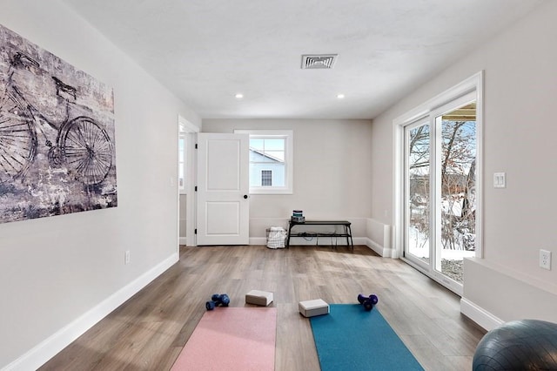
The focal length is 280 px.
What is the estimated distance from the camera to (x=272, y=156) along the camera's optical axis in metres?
5.60

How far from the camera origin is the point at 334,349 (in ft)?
6.41

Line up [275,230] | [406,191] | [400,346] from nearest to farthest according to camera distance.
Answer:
[400,346] → [406,191] → [275,230]

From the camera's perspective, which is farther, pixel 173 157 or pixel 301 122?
pixel 301 122

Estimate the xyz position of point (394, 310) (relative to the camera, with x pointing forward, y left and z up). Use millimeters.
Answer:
(2604, -1063, -1142)

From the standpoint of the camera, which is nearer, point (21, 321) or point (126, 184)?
point (21, 321)

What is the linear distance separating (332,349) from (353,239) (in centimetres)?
372

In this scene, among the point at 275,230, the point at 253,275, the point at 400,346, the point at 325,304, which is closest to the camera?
the point at 400,346

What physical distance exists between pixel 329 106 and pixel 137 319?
385cm

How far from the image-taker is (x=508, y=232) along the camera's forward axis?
2229 millimetres

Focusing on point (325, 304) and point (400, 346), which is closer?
point (400, 346)

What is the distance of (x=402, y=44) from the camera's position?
2.55 meters

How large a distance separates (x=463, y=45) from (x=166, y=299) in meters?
3.66

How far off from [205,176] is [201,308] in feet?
9.62

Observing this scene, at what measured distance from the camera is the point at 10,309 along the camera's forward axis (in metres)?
1.59

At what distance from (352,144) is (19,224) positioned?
16.4 feet

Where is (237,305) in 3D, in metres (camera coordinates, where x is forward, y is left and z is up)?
(2.71, 0.39, -1.14)

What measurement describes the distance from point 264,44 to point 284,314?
94.9 inches

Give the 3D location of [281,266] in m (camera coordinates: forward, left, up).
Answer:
(4.03, -0.04, -1.14)

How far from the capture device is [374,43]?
2.53 meters

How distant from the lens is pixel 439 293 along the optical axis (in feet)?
9.89

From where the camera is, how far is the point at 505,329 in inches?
42.8

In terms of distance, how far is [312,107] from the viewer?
15.4 ft
